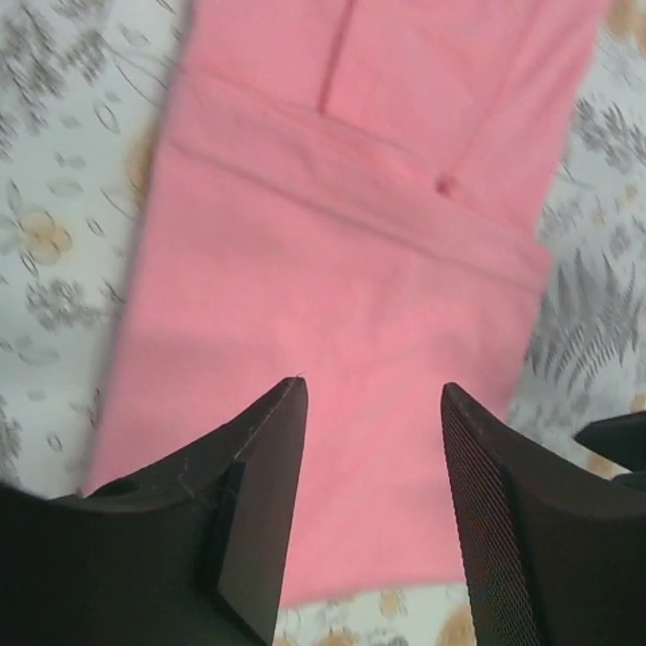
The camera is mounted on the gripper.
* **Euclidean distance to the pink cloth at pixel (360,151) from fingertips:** 0.129 m
